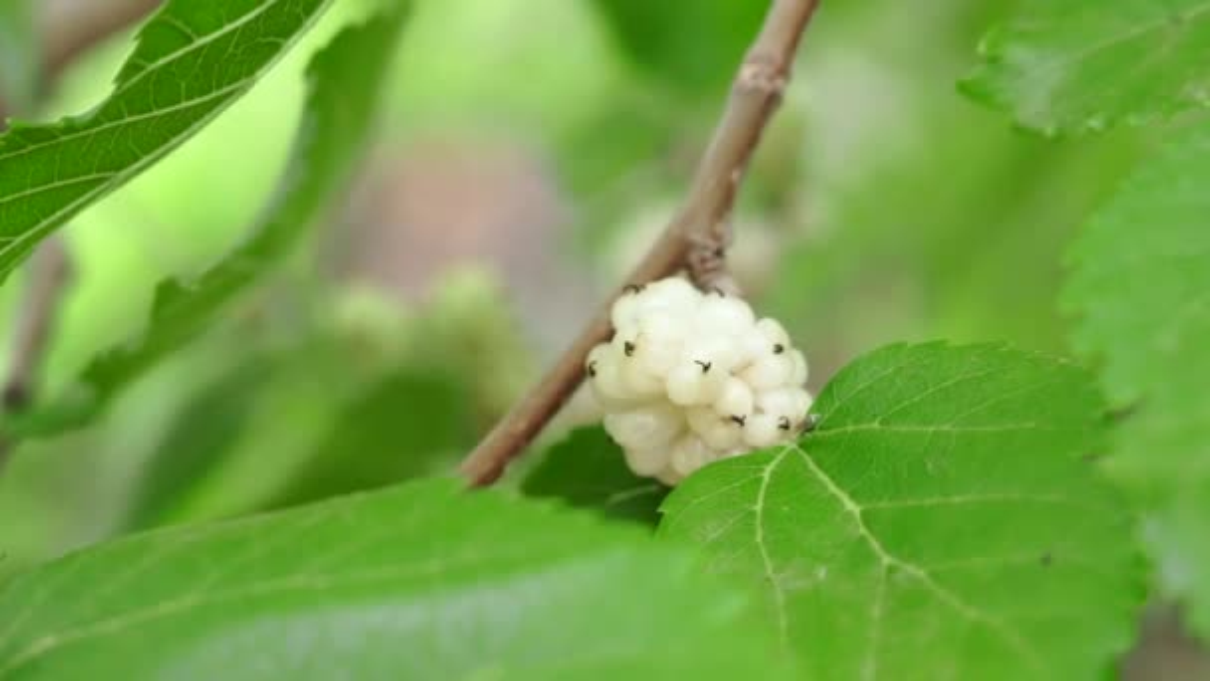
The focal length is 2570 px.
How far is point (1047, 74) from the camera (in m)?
0.165
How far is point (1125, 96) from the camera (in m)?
0.162
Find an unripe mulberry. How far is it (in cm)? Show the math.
Position in the image: (695, 379)
Opposite edges: (588, 361), (810, 399)
Apparent span = sqrt((810 - 588)**2 + (399 - 361)**2) = 225 px
Physical span ~ 1.5 cm
Depth = focal length * physical span / apparent span = 2570 * 1.5 / 225 = 17.1 cm
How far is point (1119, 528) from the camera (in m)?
0.150
